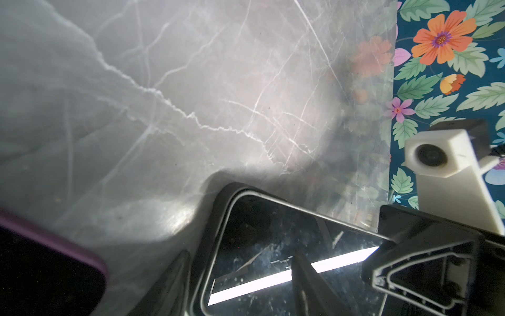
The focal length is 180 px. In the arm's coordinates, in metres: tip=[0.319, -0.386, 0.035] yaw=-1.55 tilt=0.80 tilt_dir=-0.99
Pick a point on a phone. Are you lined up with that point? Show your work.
Phone: at (265, 227)
Where the gripper would land if it went straight down: (233, 255)
Gap right in the picture ≈ 0.023 m
Gap up in the picture ≈ 0.010 m
Picture right, in the arm's axes = (cos(yaw), sin(yaw)) = (cos(-1.55), sin(-1.55)) = (0.021, -1.000)
Picture up, in the arm's axes = (-sin(yaw), cos(yaw)) = (1.000, 0.021)
Move = gap right × picture right + gap up × picture up = 0.023 × (0.021, -1.000) + 0.010 × (1.000, 0.021) = (0.010, -0.023) m
New position = tip + move = (0.319, -0.386) + (0.010, -0.023) = (0.329, -0.409) m
Distance to move = √(0.010² + (-0.023)²) = 0.025 m
Lined up (within 0.02 m)? 0.025 ≥ 0.02, so no
